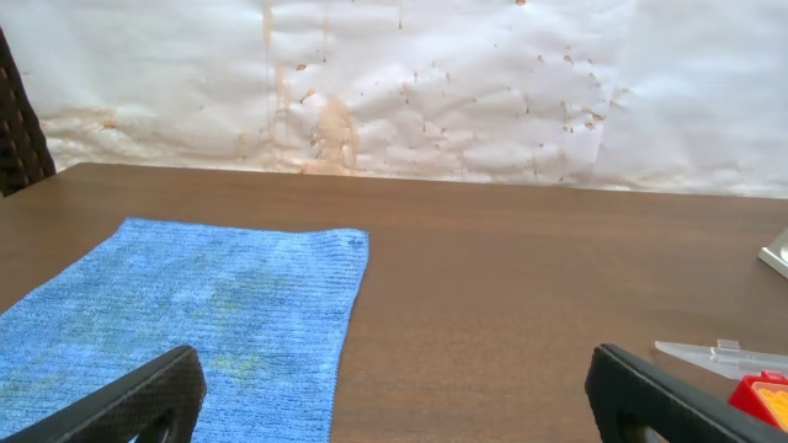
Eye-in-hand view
I need the distance between the fingertips and the blue cloth at (185, 313). [inches] Just the number.
12.0
As seen by the hand camera, should the hand move up or down to line up on the tip box at (767, 396)?
down
How far ahead, along the approach direction, is the tip box at (767, 396) from the gripper fingers (inches)? Just the number.
4.0
Which way should I jog the tool to line it up with the tip box at (767, 396), left or right?
right
